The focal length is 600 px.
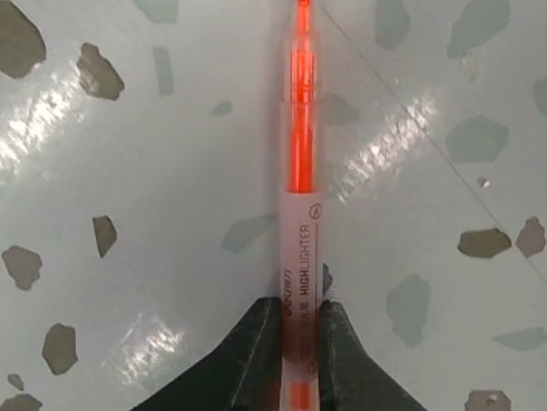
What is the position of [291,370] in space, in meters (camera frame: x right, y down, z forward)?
(0.004, 0.040, 0.146)

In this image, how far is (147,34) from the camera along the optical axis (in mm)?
133

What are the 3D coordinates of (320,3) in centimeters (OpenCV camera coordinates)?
(1.0, -4.4, 13.2)

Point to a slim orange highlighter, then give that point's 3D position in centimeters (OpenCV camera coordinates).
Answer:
[298, 115], at (0.6, -2.0, 13.4)

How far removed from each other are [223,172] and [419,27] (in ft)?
0.18

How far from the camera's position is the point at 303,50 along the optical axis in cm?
13.2

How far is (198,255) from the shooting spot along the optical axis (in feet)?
0.48

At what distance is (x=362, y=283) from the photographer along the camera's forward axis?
0.15m

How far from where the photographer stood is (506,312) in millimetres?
155

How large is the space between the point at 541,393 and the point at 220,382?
11.2 centimetres

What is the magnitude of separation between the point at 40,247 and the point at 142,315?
2.9 cm

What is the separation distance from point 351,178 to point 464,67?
0.121 ft

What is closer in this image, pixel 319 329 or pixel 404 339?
pixel 319 329

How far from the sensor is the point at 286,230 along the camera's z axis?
5.47 inches

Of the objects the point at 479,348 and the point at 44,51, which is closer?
the point at 44,51

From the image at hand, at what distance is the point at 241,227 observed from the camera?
0.15 meters

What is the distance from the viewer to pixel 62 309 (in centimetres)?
15.0
